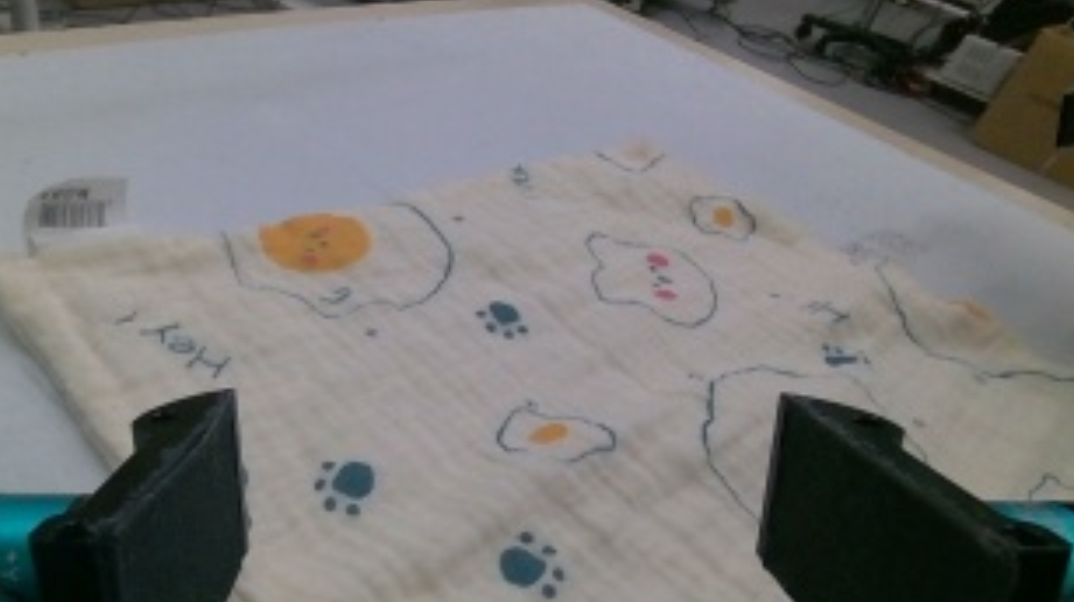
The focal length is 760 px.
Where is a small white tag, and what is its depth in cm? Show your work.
Pixel: (75, 204)
Opposite edges: (27, 224), (123, 192)
Span in pixels = √((123 - 27)² + (224 - 192)²) = 101 px
Physical span ≈ 3.4 cm
Distance = focal length · physical span / span in pixels = 760 · 3.4 / 101 = 25.6 cm
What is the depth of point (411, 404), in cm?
21.1
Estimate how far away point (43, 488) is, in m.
0.17
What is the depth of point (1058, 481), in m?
0.24
